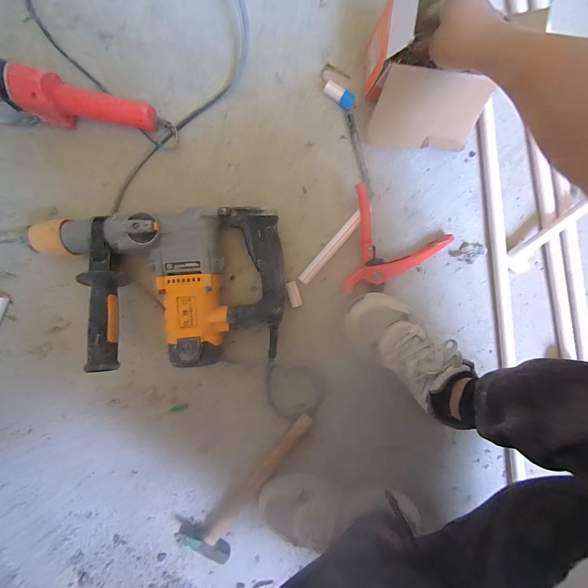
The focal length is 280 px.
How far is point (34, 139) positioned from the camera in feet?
1.386

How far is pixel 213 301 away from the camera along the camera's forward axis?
424 millimetres

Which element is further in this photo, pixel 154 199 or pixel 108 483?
pixel 108 483

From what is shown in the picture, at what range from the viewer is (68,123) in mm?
415

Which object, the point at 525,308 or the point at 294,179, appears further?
the point at 525,308

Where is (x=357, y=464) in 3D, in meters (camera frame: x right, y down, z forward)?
(0.116, 0.314, 0.516)

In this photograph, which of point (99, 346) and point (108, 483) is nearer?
point (99, 346)

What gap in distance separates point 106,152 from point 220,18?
0.276 meters

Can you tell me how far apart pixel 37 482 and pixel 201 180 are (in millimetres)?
605

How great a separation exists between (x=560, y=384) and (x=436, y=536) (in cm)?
26.8

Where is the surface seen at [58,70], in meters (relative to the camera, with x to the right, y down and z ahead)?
(-0.350, -0.333, 0.417)

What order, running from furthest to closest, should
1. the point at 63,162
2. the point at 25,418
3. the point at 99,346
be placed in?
the point at 25,418 → the point at 63,162 → the point at 99,346

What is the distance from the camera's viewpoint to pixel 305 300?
494 millimetres

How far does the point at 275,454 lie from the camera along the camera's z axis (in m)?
0.506

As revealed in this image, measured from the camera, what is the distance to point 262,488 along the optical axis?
0.510m

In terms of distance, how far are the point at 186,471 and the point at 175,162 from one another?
1.796ft

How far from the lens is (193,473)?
525mm

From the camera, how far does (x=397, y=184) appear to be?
1.620ft

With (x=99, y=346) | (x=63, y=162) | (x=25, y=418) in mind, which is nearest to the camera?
(x=99, y=346)

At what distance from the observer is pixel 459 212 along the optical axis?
1.677 ft

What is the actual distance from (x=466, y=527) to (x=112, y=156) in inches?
28.31

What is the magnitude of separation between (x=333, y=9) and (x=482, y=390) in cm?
61.9

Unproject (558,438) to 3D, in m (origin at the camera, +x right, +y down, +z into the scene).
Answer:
(0.262, 0.142, 0.277)
